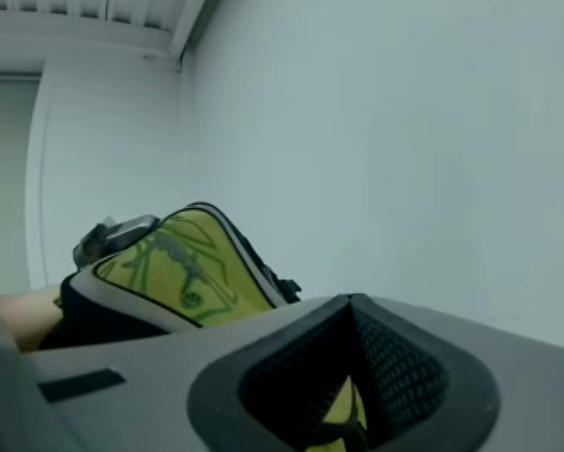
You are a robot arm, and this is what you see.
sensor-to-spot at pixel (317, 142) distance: 23.3 in
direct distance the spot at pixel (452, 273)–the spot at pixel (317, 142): 16.3 in
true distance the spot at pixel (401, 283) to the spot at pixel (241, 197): 28.0 in
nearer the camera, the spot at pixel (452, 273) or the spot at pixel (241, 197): the spot at pixel (452, 273)
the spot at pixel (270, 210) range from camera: 32.2 in
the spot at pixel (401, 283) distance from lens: 17.6 in
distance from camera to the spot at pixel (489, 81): 9.8 in
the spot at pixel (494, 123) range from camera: 10.2 in
